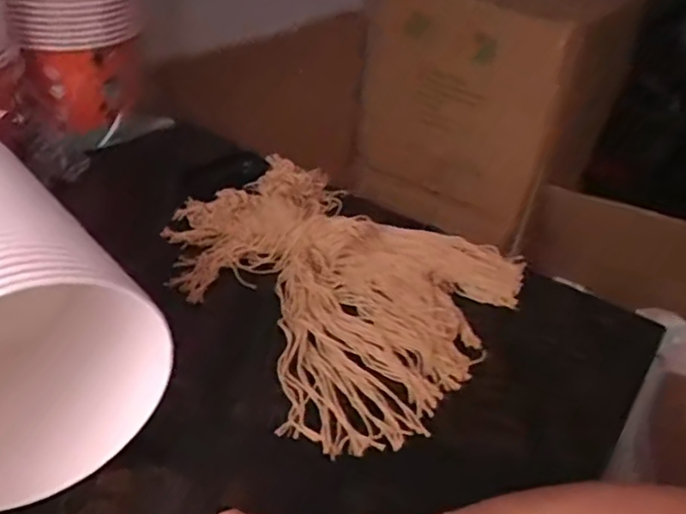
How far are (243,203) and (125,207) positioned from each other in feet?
0.61

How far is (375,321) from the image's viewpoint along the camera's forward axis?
1.892 feet

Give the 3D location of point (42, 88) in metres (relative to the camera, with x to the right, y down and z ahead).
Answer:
(-0.350, -0.196, 0.742)

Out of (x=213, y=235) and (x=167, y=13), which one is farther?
(x=167, y=13)

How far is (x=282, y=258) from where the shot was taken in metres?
0.64

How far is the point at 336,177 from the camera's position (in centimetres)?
181.7

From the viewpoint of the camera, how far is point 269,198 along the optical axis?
694 millimetres

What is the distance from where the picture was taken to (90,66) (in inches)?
29.68

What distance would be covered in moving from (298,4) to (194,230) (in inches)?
23.28

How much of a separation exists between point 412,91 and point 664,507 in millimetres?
1130

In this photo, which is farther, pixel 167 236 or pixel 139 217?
pixel 139 217

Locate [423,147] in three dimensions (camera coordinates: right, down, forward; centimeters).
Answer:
(19.6, -26.7, 154.6)

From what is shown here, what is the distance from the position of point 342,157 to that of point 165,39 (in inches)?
24.24

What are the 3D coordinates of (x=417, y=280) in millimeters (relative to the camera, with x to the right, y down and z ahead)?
(73, 23, 623)

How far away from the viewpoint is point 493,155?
4.815ft

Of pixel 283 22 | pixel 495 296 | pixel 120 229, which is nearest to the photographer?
pixel 495 296

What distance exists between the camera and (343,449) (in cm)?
46.5

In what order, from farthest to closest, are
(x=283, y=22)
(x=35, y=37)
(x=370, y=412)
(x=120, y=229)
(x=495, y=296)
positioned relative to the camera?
(x=283, y=22) → (x=120, y=229) → (x=35, y=37) → (x=495, y=296) → (x=370, y=412)

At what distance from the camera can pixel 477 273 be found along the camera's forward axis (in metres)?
0.63

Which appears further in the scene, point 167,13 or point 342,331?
point 167,13

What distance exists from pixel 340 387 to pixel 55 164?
46.6 cm

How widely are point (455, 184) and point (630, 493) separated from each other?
1.23m

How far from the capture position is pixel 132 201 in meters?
0.78
